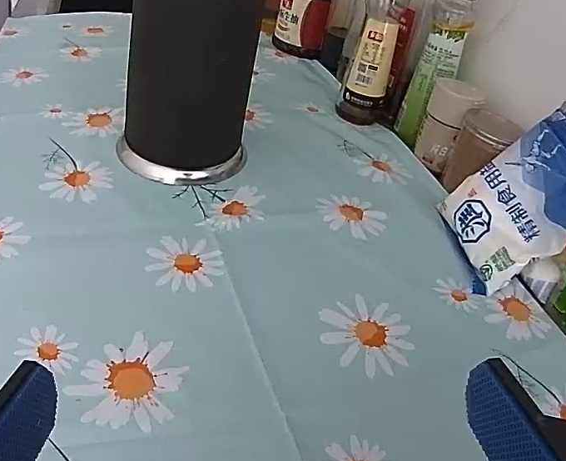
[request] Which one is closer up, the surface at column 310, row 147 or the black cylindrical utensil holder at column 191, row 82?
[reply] the black cylindrical utensil holder at column 191, row 82
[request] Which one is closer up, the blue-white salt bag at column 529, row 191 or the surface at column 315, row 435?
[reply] the surface at column 315, row 435
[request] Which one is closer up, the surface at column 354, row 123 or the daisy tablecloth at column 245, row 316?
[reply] the daisy tablecloth at column 245, row 316
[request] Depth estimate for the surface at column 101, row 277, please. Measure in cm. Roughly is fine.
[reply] 33 centimeters
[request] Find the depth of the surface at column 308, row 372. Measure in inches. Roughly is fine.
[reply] 12 inches
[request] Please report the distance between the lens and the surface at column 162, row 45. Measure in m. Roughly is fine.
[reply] 0.36 meters
